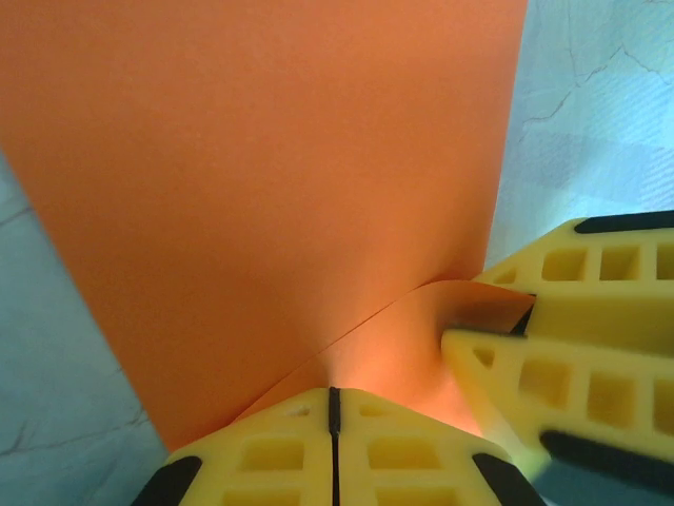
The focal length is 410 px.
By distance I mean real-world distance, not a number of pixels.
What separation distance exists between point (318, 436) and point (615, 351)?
6.5cm

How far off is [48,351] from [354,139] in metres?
0.055

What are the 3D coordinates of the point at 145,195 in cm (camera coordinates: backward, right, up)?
(-5.2, -2.3, 0.7)

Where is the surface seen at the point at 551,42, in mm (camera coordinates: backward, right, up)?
(-109, 59, 57)

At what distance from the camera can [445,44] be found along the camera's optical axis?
81mm

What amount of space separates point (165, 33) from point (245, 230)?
1.10 inches

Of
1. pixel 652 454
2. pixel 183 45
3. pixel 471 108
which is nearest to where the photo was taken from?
pixel 183 45

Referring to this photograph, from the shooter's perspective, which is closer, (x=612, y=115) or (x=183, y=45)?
(x=183, y=45)

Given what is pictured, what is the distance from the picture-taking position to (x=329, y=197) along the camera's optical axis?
7.3 cm

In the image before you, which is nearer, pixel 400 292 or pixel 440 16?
pixel 440 16

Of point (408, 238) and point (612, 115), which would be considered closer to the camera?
point (408, 238)

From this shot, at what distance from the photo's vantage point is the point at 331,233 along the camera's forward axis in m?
0.076

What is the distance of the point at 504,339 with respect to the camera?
9.9cm

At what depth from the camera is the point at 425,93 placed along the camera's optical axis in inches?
3.20

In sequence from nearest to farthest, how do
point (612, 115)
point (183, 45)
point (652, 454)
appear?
point (183, 45)
point (652, 454)
point (612, 115)

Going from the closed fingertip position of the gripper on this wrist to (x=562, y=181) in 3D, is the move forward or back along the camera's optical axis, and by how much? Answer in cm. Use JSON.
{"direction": "forward", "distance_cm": 5.5}

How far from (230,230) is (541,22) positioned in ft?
0.315

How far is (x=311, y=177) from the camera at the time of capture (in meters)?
0.069

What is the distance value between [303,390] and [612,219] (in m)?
0.089

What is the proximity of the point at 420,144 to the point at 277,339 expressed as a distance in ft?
0.159

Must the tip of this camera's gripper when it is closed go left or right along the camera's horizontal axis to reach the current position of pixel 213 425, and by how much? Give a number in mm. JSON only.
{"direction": "left", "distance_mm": 22}

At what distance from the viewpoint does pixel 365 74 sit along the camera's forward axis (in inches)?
2.74

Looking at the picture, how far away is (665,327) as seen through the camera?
91 millimetres

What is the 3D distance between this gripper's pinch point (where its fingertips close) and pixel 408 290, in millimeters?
33

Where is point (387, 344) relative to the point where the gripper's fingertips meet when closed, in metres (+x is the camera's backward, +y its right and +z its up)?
(-0.007, 0.013, 0.013)

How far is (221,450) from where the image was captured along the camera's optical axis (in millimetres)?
64

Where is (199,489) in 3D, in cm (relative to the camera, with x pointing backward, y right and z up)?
(-5.4, -1.7, -3.1)
